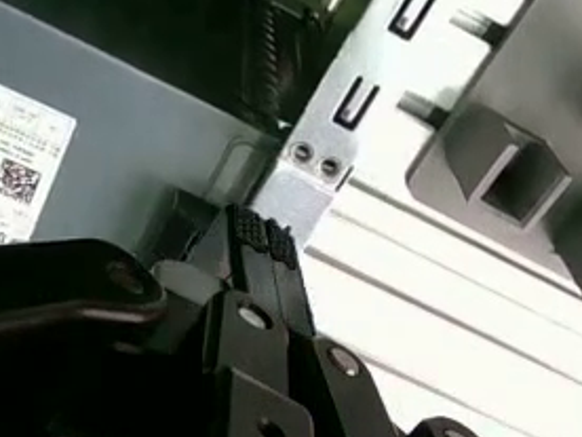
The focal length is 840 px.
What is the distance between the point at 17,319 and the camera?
0.094m

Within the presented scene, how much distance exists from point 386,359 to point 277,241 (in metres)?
0.281

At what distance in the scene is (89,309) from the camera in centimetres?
10.3

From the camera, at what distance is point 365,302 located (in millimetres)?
415

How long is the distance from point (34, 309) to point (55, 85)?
4.43 inches

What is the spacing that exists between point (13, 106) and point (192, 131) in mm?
44

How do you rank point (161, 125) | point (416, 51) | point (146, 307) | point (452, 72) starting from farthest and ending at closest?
point (452, 72) > point (161, 125) > point (416, 51) > point (146, 307)

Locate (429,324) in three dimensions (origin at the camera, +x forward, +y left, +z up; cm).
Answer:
(42.1, -6.8, -5.3)

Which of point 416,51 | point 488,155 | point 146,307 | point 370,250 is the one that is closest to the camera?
point 146,307

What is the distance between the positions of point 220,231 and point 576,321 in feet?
1.011

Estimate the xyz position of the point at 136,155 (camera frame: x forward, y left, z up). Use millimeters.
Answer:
(206, 38, 15)

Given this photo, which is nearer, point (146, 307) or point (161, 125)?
point (146, 307)

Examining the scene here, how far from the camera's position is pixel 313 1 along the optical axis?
1.045ft

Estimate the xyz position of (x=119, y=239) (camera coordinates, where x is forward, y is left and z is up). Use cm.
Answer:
(21.5, 4.5, -0.6)

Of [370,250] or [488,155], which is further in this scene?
[370,250]

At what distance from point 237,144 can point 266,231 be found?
0.045m

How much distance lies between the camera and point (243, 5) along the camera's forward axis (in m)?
0.308

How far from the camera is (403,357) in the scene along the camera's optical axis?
42.9cm

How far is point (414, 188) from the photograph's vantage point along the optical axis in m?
0.384

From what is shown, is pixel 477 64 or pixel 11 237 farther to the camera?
pixel 477 64

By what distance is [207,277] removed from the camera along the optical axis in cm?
14.2

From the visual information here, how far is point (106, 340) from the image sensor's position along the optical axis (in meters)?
0.106

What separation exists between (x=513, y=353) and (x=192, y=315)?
0.336 m
